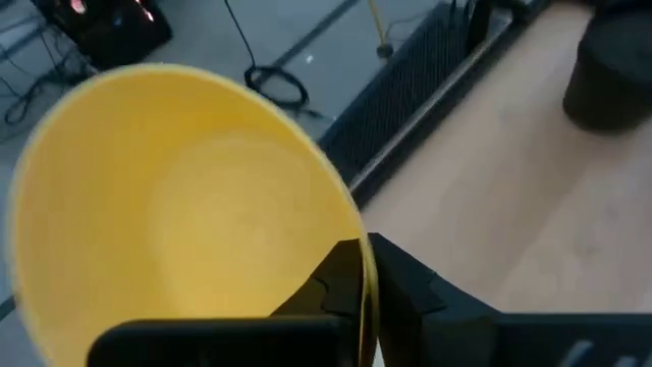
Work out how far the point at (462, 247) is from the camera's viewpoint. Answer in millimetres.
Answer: 344 millimetres
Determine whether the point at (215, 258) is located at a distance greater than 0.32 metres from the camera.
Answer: no
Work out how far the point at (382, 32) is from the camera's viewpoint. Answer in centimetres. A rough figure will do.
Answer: 168 centimetres
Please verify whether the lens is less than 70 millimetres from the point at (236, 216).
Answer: no
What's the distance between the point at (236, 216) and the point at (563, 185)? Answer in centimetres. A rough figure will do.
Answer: 37 centimetres
